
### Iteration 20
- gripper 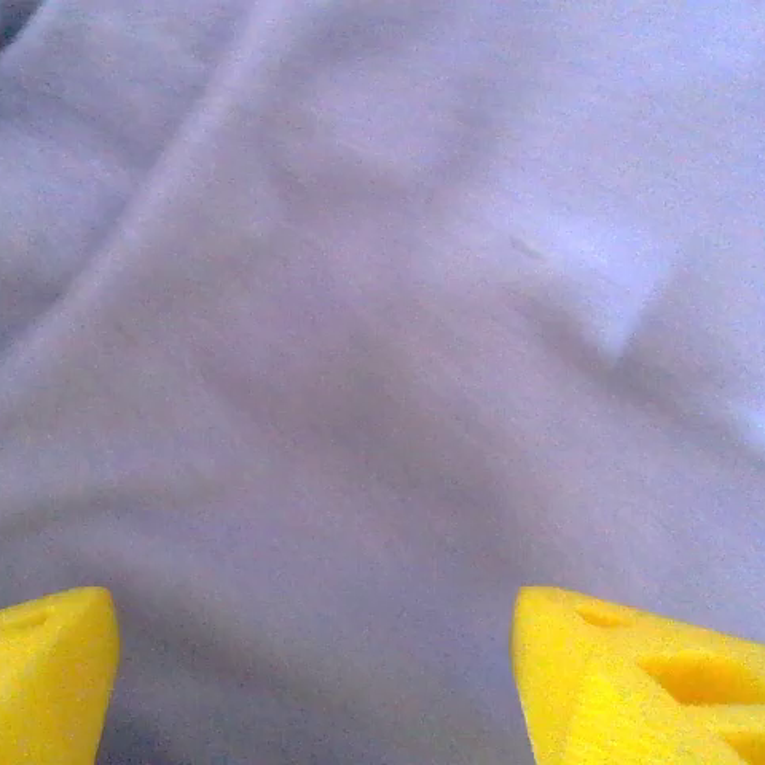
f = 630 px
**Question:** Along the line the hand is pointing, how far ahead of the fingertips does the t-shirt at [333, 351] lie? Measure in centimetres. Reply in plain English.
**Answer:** Approx. 4.2 centimeters.


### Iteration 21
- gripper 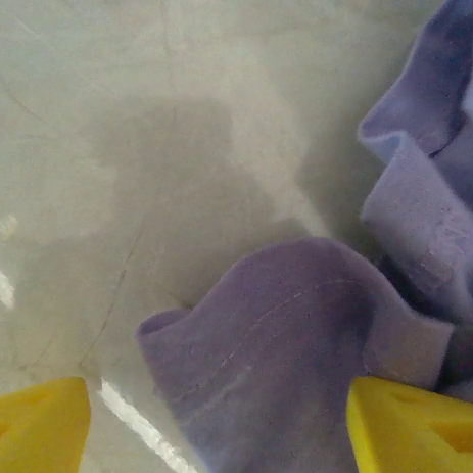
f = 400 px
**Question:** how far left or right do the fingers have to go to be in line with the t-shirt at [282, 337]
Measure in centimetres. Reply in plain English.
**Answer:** Best guess: 1.5 centimeters to the right.


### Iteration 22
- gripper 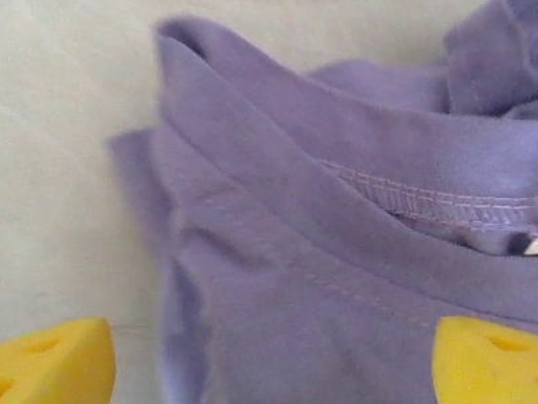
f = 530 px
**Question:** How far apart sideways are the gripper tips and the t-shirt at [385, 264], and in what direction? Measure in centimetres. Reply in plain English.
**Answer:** Something like 2.9 centimeters to the right.

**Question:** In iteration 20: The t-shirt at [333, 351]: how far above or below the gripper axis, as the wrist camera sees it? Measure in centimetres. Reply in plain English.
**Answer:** Roughly 2.6 centimeters up.


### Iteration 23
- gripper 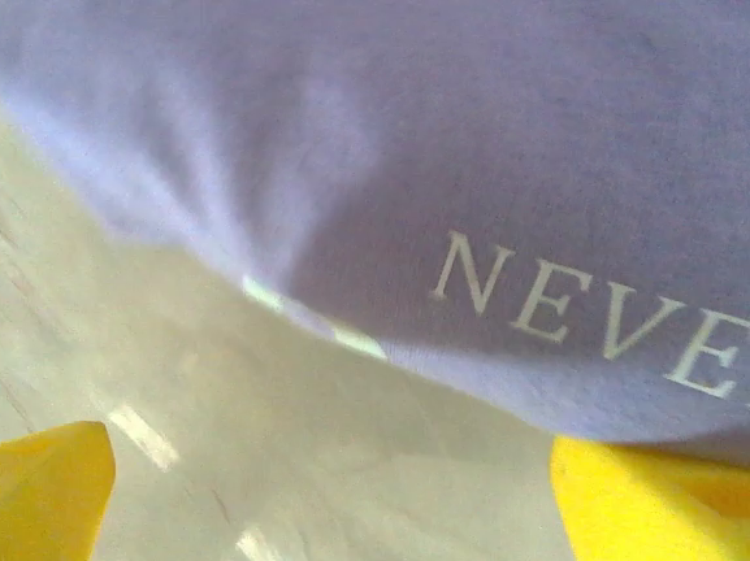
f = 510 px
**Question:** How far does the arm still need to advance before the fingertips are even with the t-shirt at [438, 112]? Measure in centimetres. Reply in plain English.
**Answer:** 3.7 centimeters in the pointing direction.

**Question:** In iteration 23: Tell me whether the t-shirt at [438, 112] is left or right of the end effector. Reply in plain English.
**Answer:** Right!

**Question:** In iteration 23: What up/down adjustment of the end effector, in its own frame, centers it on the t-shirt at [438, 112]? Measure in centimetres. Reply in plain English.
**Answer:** Roughly 5.3 centimeters up.

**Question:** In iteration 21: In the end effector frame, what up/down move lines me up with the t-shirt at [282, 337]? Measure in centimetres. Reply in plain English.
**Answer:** Shift 1.3 centimeters up to line up.

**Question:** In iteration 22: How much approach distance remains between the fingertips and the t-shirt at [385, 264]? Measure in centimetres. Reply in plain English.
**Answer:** Approx. 4.1 centimeters.

